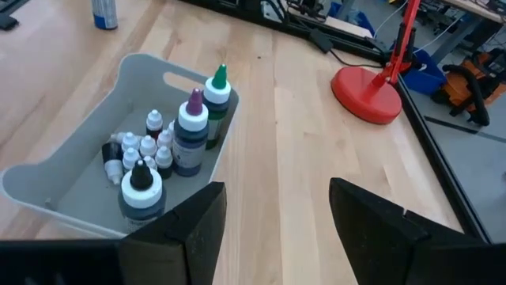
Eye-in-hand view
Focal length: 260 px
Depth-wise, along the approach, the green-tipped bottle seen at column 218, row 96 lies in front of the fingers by 170mm.
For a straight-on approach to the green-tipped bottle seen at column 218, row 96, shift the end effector 48mm left and 9mm up.
